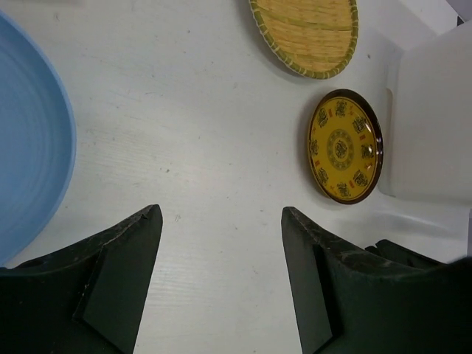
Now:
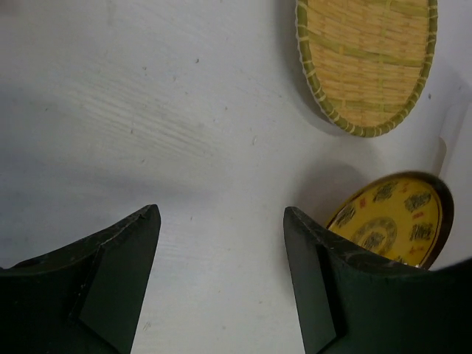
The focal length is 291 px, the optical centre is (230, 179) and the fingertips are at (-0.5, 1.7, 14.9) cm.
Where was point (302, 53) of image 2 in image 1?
[256, 20]
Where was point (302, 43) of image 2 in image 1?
[255, 13]
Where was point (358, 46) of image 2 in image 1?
[299, 19]
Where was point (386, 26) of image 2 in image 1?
[317, 4]
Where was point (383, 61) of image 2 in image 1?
[321, 28]
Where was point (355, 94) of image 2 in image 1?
[304, 50]
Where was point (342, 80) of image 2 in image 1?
[291, 40]
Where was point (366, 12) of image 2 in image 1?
out of view
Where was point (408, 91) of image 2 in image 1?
[345, 47]
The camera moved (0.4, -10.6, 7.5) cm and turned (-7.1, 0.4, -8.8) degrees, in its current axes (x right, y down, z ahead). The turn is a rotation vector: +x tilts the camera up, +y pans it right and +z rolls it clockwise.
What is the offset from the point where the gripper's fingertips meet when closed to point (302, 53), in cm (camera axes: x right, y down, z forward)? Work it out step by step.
In image 1: (256, 20)
Lens distortion: small
Corrected for the turn = (256, 20) rotated by (7.1, -0.4, 8.8) degrees = (285, -24)
Disparity in y = -24 - 53 = -77 px
Pixels from centre = -24 - 179 = -203 px
Depth = (focal length * move down - pixels from centre * move ahead) / disparity = (291 * (-10.6) - (-203) * 7.5) / (-77) = (-3084.6 - (-1522.5)) / (-77) = -1562.1 / (-77) = 20.3 cm
Right of the camera = (x - centre x) * depth / focal length = (302 - 230) * 20.3 / 291 = 5.0 cm
Down from the camera = (y - centre y) * depth / focal length = (53 - 179) * 20.3 / 291 = -8.8 cm
From the fingertips = (right, down, depth) - fingertips = (5.0, -8.8, 20.3) - (-0.5, 1.7, 14.9) = (5.5, -10.5, 5.4) cm
Is that point where the fingertips would close? no
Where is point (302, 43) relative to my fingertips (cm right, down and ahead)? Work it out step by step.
In image 1: (255, 13)
Lens distortion: small
Corrected for the turn = (255, 13) rotated by (7.1, -0.4, 8.8) degrees = (285, -32)
Disparity in y = -32 - 43 = -75 px
Pixels from centre = -32 - 179 = -211 px
Depth = (focal length * move down - pixels from centre * move ahead) / disparity = (291 * (-10.6) - (-211) * 7.5) / (-75) = (-3084.6 - (-1582.5)) / (-75) = -1502.1 / (-75) = 20.0 cm
Right of the camera: about 5.0 cm
Down from the camera: about -9.5 cm
From the fingertips = (right, down, depth) - fingertips = (5.0, -9.5, 20.0) - (-0.5, 1.7, 14.9) = (5.5, -11.2, 5.1) cm
Is that point where the fingertips would close? no
